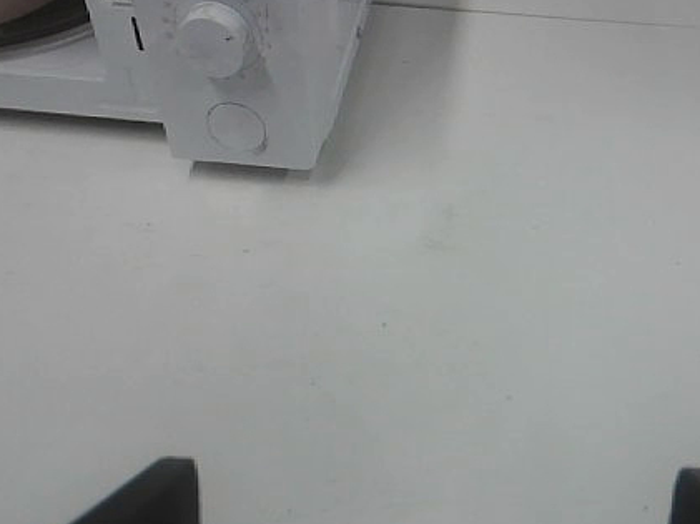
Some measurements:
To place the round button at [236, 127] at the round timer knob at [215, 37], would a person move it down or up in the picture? Up
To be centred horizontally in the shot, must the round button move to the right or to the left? Right
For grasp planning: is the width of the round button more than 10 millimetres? Yes
